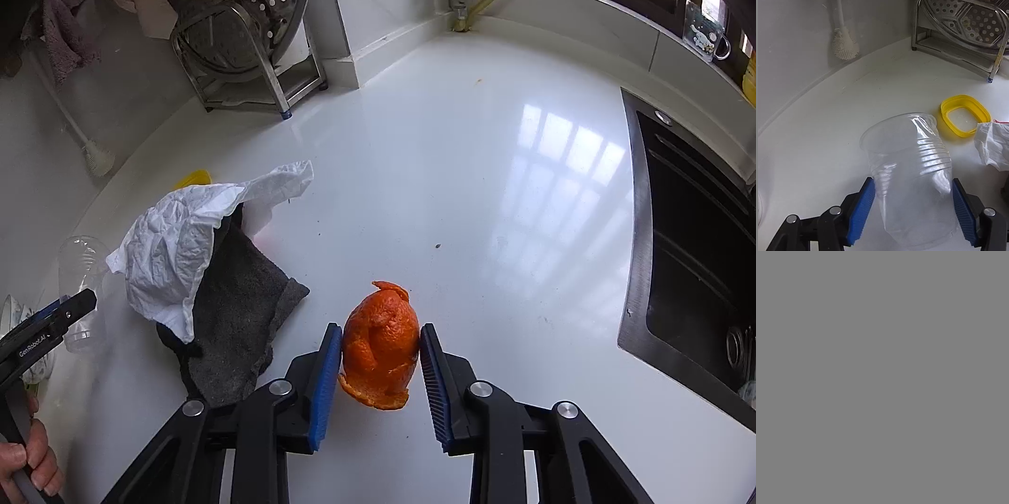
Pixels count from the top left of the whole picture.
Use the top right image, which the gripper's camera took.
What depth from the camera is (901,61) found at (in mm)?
343

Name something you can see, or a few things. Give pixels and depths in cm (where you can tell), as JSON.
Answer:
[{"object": "white brush", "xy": [844, 46], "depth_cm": 24.2}, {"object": "clear plastic cup", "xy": [910, 163]}, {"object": "perforated steamer plate", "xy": [983, 23], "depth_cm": 21.5}, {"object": "white counter", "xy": [810, 148], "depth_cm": 21.8}, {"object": "yellow lid", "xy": [964, 115], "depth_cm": 22.4}]

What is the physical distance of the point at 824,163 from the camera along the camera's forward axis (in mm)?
200

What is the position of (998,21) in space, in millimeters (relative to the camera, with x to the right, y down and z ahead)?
(200, -208, 186)

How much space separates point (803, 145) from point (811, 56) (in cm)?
14.3

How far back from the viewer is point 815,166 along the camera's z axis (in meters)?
0.198

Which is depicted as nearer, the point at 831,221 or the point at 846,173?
the point at 831,221

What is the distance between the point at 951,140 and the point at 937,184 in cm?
10.8

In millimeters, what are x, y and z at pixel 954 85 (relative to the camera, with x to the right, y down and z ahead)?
(134, -82, 274)

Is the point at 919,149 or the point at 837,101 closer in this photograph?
the point at 919,149

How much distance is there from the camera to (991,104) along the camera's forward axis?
9.25 inches

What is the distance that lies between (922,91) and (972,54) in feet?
0.610

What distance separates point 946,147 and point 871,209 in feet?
0.408

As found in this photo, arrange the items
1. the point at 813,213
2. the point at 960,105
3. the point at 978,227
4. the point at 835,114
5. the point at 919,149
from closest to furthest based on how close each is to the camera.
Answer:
the point at 978,227 < the point at 919,149 < the point at 813,213 < the point at 960,105 < the point at 835,114

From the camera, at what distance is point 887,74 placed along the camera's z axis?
1.024 feet

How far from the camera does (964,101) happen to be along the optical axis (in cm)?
22.9

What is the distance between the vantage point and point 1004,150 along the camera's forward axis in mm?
115

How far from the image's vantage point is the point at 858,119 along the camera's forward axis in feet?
0.791
